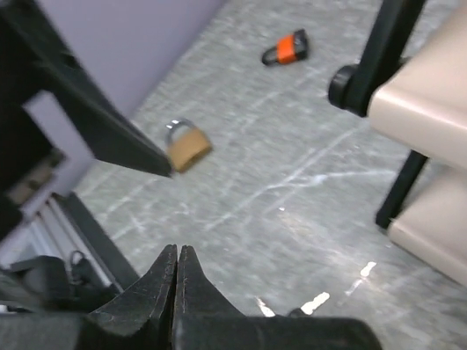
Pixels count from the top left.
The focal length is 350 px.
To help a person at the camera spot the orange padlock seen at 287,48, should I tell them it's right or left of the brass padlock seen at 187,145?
Right.
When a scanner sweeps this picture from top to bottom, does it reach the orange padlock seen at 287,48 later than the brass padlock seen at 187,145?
No.
